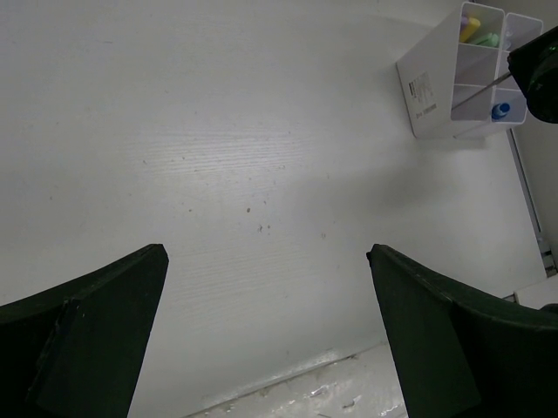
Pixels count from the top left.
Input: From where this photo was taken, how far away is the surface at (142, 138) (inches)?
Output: 15.1
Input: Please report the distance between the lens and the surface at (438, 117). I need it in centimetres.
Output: 51.2
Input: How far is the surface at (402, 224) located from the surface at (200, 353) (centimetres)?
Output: 33.8
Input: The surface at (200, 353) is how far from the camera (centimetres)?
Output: 36.6
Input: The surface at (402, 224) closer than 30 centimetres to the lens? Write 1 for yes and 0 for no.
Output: 0
